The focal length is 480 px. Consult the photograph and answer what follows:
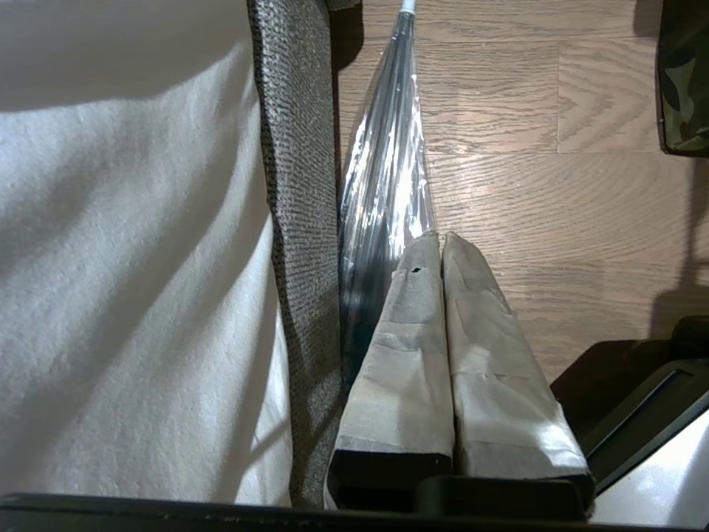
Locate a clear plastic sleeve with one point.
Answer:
(385, 169)

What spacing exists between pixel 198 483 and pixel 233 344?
58 mm

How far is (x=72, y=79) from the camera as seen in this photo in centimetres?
14.3

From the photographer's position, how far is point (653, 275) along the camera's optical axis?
0.575 m

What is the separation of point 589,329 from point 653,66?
0.329 meters

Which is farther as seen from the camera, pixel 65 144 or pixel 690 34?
pixel 690 34

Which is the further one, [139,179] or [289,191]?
[289,191]

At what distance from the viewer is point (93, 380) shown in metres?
0.148

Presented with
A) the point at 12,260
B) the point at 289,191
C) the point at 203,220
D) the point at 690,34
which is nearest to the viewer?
the point at 12,260

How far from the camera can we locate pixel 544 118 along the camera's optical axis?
567 millimetres

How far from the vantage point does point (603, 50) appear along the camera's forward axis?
0.546m

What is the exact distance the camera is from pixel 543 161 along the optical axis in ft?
1.888

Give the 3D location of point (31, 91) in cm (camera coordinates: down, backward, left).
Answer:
(-4.5, -13.1, 8.3)

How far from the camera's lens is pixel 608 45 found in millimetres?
544

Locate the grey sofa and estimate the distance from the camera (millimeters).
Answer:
(297, 222), 329 millimeters

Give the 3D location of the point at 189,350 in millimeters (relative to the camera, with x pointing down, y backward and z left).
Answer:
(33, -191, 64)

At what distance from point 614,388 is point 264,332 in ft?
1.781

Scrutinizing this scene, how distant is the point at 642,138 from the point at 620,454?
0.371m

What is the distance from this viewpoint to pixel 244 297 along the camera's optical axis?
229 mm
